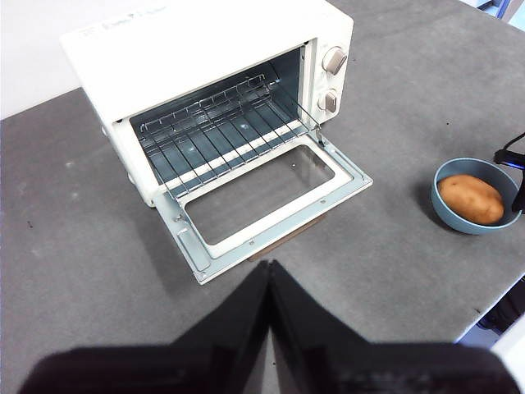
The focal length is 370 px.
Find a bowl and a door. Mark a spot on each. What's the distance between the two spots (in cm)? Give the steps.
Bowl: pixel (472, 231), depth ≈ 51.7 cm
Door: pixel (344, 184), depth ≈ 55.5 cm
Gap across the image ≈ 18.1 cm
Depth gap = 55.5 − 51.7 = 3.8 cm
Total distance = √(gap across the image² + depth gap²) = √(18.1² + 3.8²) = 18.5 cm
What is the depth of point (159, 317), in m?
0.493
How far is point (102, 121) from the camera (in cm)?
43.0
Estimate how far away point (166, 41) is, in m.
0.494
